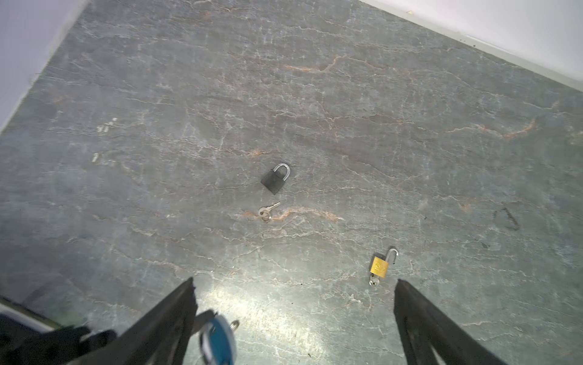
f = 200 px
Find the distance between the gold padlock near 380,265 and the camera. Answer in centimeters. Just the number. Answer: 32.8
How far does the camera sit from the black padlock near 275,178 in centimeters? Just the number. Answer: 34.2
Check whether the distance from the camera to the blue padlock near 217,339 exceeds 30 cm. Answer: no
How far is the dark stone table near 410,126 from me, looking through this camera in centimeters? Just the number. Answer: 38.2
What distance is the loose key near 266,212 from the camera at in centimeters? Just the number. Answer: 34.3
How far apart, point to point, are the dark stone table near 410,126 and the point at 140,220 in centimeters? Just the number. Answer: 49.6
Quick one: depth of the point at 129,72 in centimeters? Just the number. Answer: 37.8
